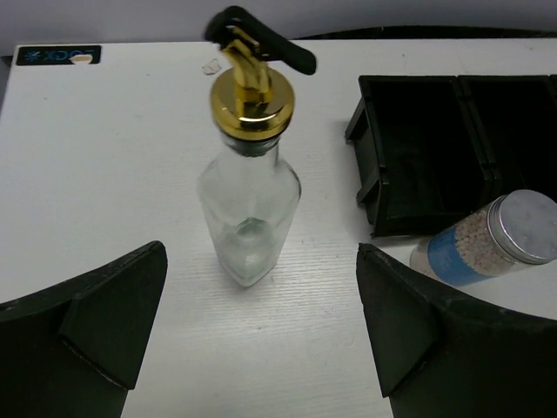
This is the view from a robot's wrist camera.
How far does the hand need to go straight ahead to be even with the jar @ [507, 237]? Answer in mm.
Something like 64 millimeters.

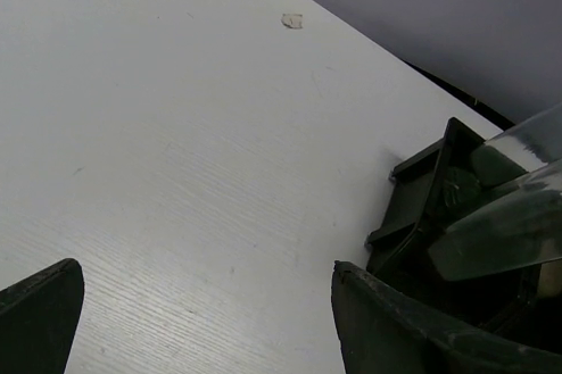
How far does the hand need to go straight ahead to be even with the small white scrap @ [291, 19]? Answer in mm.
Something like 422 millimeters.

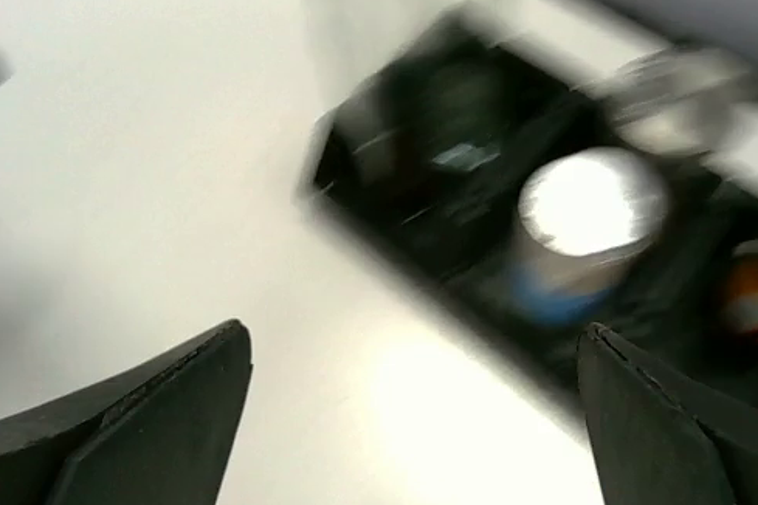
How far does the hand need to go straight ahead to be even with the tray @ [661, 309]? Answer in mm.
Something like 130 millimeters.

